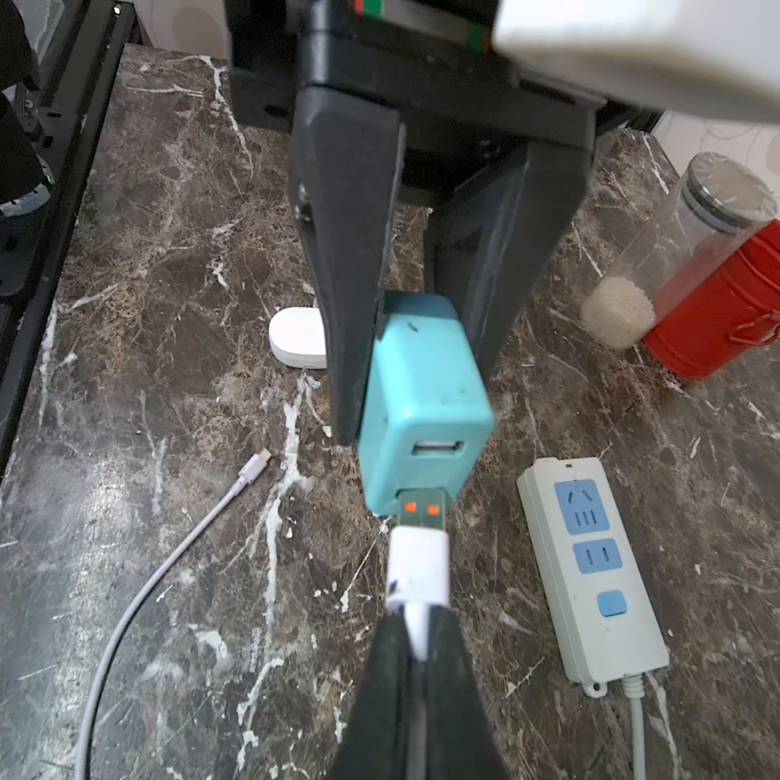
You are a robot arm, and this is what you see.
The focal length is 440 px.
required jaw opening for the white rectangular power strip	6.4 cm
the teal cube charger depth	9.4 cm
